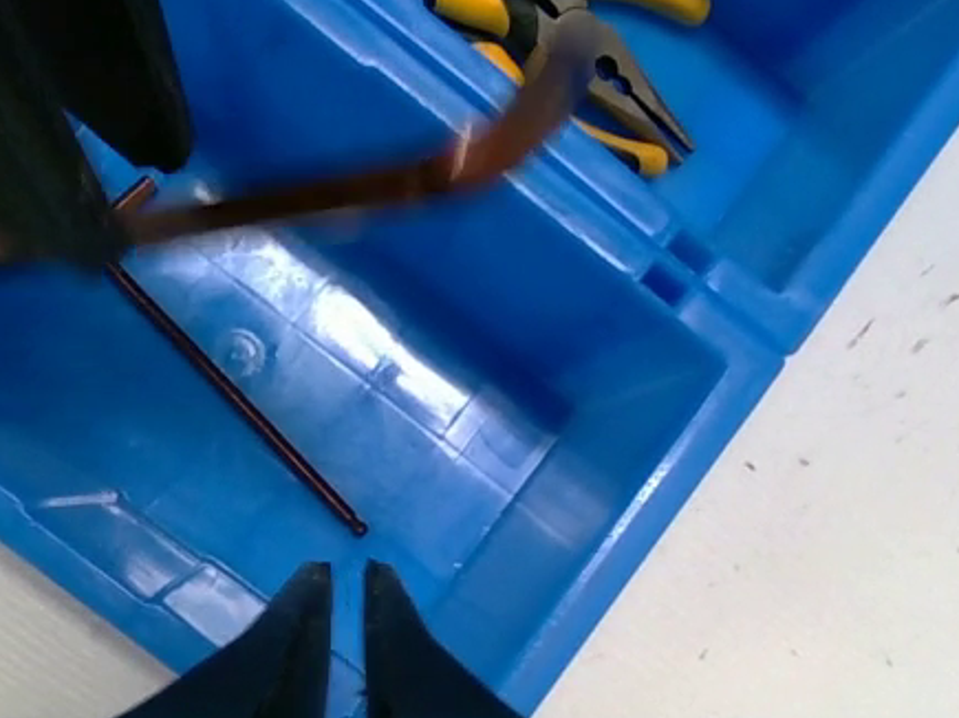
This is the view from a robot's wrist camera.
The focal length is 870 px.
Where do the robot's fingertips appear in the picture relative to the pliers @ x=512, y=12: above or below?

Below

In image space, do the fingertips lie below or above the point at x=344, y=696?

Above

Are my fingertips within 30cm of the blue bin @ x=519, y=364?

Yes

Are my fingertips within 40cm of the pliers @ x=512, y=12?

Yes

